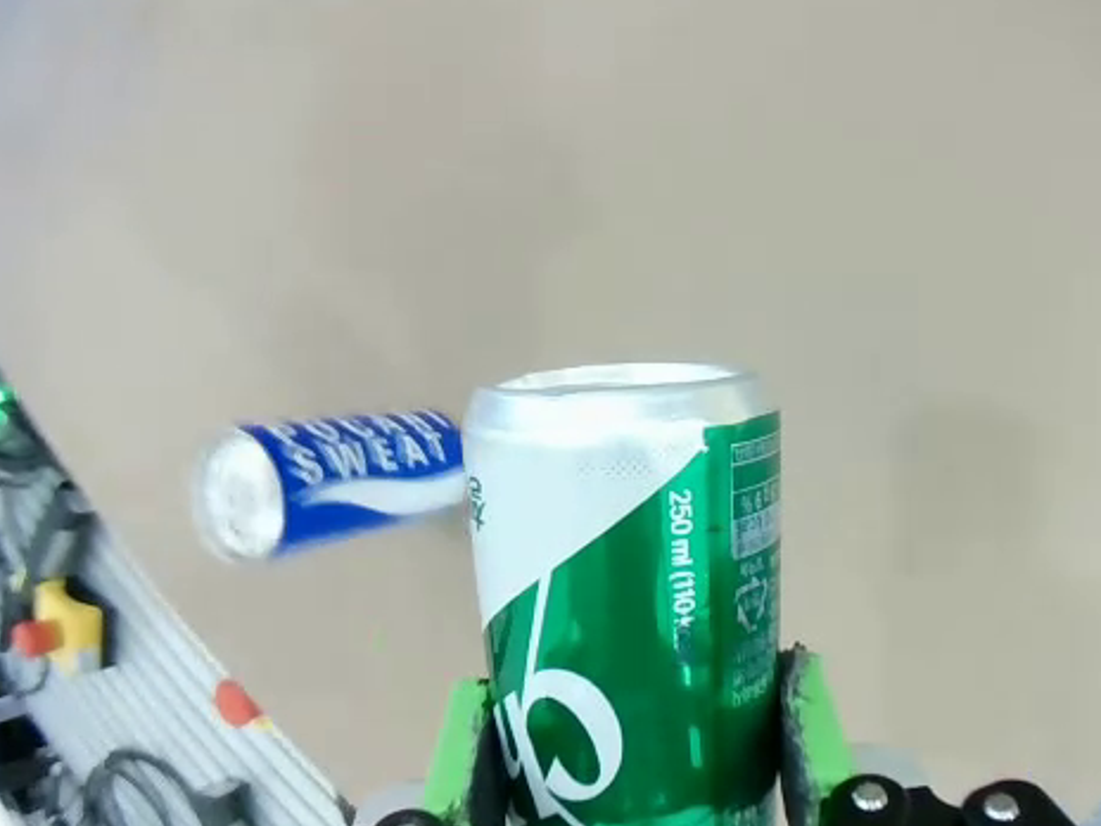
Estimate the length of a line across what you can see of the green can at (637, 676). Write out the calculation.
Actual span ≈ 4.6 cm
Opposite edges: (491, 685), (773, 668)
Apparent span = √((773 − 491)² + (685 − 668)²) = 283 px
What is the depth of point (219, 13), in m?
0.445
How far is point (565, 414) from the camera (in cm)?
12.1
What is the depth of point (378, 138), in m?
0.411
